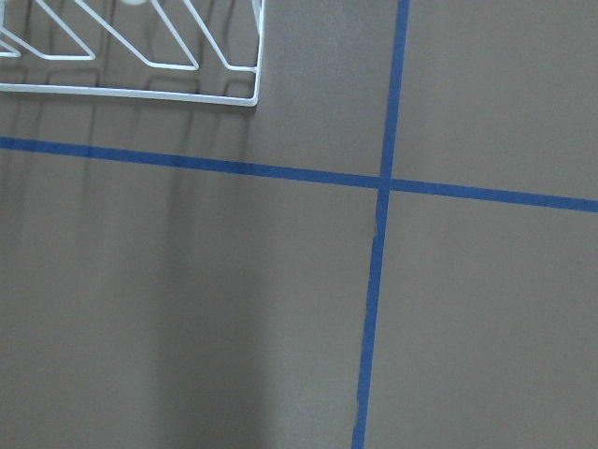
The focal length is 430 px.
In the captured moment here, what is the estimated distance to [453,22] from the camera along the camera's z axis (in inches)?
14.66

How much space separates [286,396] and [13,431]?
22.7 cm

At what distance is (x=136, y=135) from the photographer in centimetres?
36.7

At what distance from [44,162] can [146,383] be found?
0.204m

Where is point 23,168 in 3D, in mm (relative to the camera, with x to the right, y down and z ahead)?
(-234, -46, 365)

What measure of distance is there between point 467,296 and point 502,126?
5.80 inches

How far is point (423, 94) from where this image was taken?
0.369 m

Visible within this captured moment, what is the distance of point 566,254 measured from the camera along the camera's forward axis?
1.187 ft

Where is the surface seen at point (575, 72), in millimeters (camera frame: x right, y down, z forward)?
(236, -129, 370)

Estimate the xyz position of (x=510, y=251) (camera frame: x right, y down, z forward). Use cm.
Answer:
(17.6, 2.3, 36.2)

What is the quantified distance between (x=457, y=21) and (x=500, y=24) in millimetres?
37

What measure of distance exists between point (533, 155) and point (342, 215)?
0.170m

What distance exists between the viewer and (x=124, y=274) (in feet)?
1.185

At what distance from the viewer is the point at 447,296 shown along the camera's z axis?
0.360 meters

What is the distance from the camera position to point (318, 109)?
36.8 centimetres

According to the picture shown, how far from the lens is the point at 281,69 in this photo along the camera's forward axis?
370 millimetres

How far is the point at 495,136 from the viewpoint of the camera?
36.7cm

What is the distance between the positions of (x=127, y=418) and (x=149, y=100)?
26.6cm
